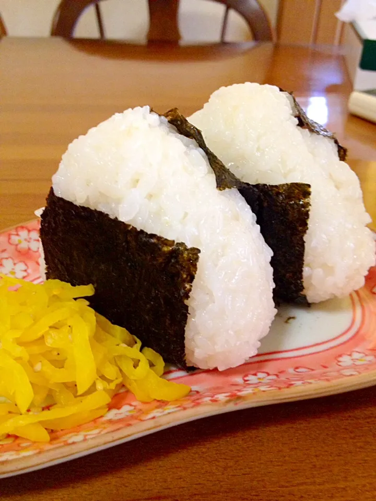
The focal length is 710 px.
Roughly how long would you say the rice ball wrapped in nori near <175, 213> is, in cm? Approx. 8.3cm
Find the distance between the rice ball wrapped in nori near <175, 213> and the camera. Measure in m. Approx. 0.218m
